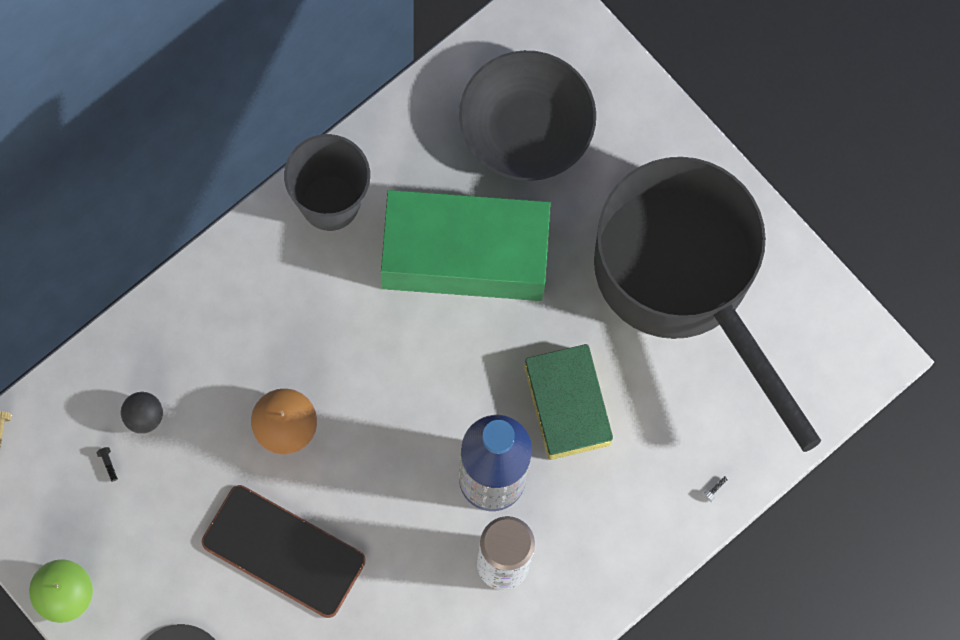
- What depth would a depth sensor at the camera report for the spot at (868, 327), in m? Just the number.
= 2.75
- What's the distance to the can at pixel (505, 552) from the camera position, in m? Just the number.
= 2.54
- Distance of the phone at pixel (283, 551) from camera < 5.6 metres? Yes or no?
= Yes.
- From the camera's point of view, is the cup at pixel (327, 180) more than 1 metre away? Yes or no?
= Yes.
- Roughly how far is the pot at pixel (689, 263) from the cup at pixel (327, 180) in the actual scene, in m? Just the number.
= 0.39
